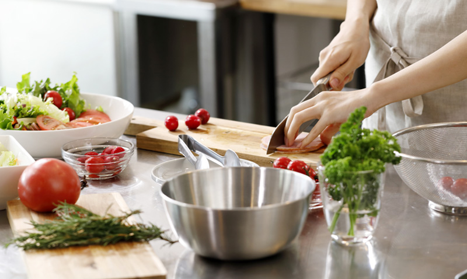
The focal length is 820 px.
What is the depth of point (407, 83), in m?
1.390
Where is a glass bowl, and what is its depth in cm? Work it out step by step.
Position in the image: (99, 158)
Endpoints: (62, 157), (132, 155)
Apparent size = √((132 - 62)² + (157 - 155)²) = 70 px
True size ≈ 11.6 cm
Depth = focal length · true size / apparent size = 820 · 11.6 / 70 = 135.9 cm
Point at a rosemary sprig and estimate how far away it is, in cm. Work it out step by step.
Position in the image: (86, 229)
Endpoints: (4, 244), (175, 241)
Apparent size = √((175 - 4)² + (244 - 241)²) = 171 px
True size ≈ 22.2 cm
Depth = focal length · true size / apparent size = 820 · 22.2 / 171 = 106.5 cm
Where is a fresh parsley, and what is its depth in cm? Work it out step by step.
Position in the image: (356, 166)
Endpoints: (348, 234), (366, 108)
Apparent size = √((366 - 348)² + (234 - 108)²) = 127 px
True size ≈ 16.1 cm
Depth = focal length · true size / apparent size = 820 · 16.1 / 127 = 104.0 cm
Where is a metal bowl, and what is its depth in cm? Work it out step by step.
Position in the image: (237, 210)
Endpoints: (167, 212), (307, 208)
Apparent size = √((307 - 167)² + (212 - 208)²) = 140 px
True size ≈ 17.9 cm
Depth = focal length · true size / apparent size = 820 · 17.9 / 140 = 104.8 cm
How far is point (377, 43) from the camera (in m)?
1.710
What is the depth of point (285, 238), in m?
1.055
